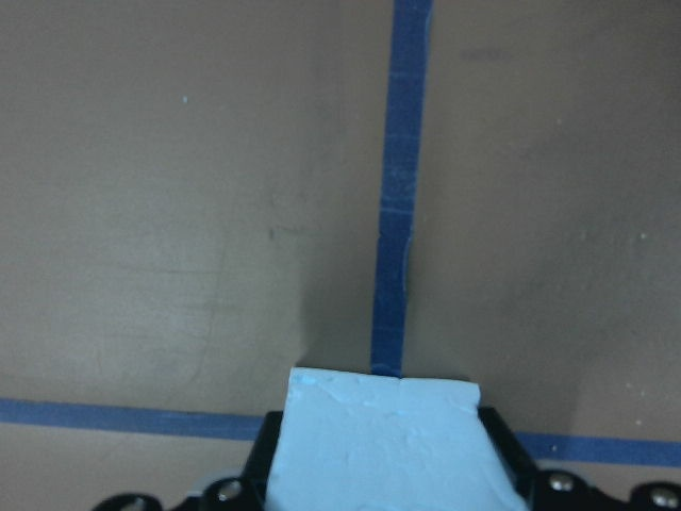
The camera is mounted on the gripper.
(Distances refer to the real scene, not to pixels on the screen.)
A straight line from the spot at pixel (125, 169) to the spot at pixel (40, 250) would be 1.5 inches long.
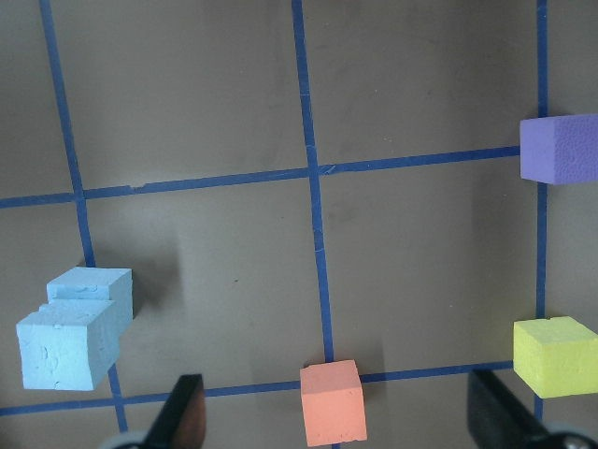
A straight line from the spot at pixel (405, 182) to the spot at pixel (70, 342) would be 13.6 inches long.
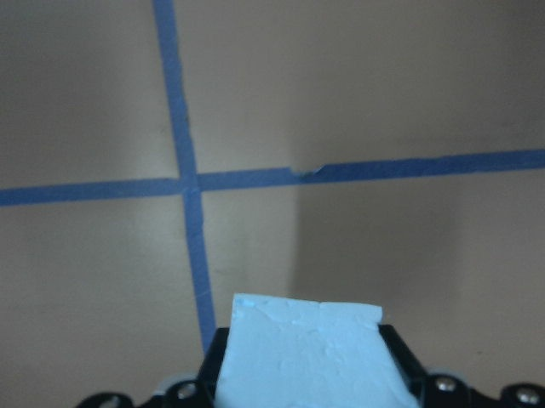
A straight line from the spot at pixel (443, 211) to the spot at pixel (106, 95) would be 7.2 inches long.
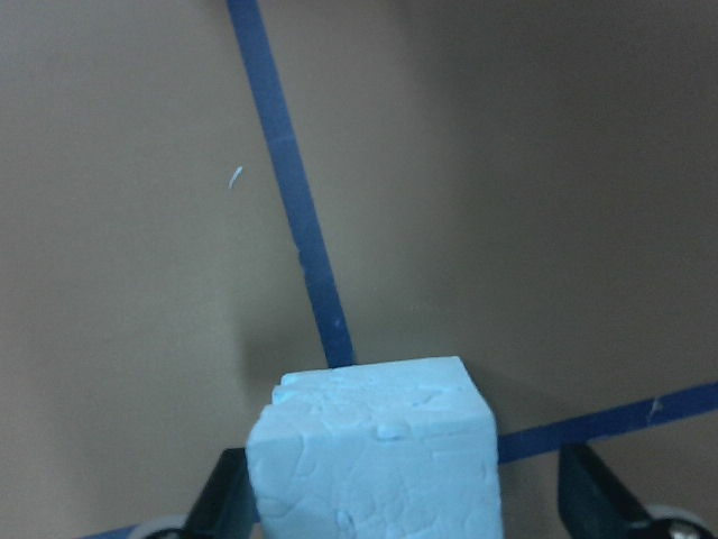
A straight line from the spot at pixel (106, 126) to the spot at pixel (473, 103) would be 4.9 inches long.
